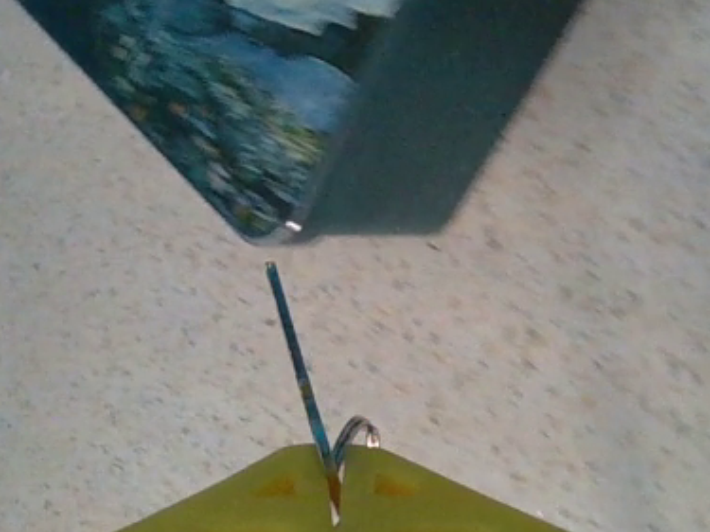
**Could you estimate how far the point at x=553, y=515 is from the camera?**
about 21.5 centimeters

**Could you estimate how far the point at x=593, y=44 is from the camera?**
about 20.1 centimeters

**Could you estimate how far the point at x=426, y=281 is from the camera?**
about 23.8 centimeters

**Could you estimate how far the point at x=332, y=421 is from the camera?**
about 26.5 centimeters

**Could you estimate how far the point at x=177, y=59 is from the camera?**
about 19.6 centimeters

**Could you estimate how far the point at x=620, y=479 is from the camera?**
about 20.3 centimeters

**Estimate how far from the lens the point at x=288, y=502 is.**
about 7.8 centimeters

